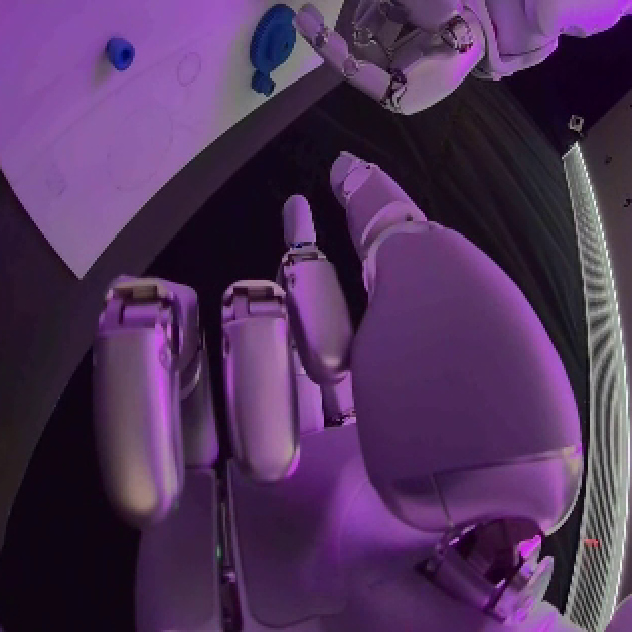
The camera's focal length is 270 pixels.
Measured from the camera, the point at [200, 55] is 16 centimeters away.
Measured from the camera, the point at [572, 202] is 180 centimeters away.
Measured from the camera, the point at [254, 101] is 27 centimeters away.
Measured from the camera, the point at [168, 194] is 26 centimeters away.
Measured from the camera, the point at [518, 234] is 117 centimeters away.
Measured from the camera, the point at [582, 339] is 128 centimeters away.
